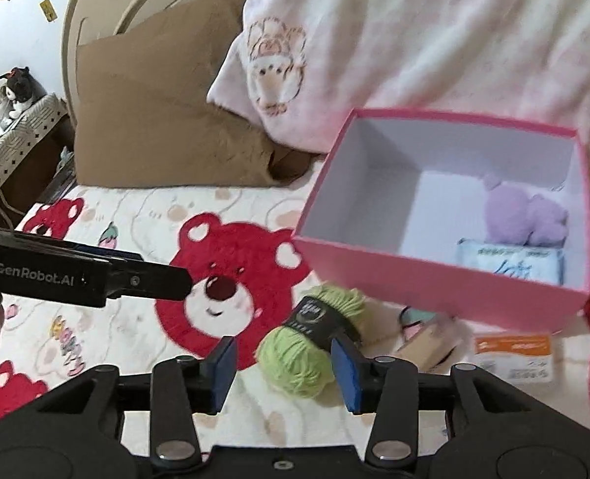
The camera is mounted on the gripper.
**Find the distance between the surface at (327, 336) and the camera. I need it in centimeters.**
~33.2 centimeters

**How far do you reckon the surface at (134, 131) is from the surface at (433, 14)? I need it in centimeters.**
~56.0 centimeters

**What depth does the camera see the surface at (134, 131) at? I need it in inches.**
~25.4 inches

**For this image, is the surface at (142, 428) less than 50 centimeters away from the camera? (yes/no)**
yes

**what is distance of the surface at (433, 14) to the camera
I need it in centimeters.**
~34.0 centimeters

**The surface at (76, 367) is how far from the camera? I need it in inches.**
~18.3 inches

